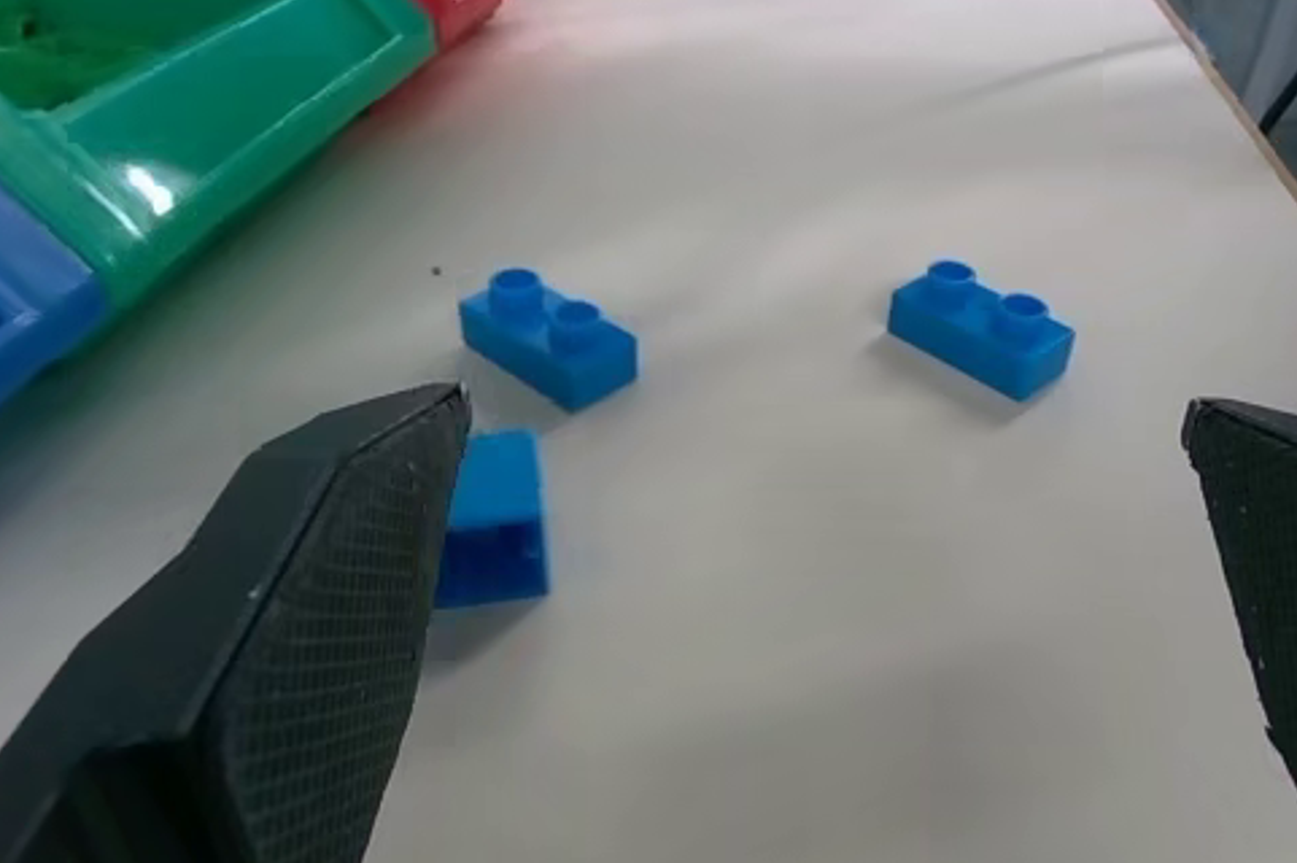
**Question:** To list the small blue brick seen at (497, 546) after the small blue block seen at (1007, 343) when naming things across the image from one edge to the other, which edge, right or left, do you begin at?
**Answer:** right

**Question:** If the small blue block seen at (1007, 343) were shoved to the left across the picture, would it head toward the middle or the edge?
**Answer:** the middle

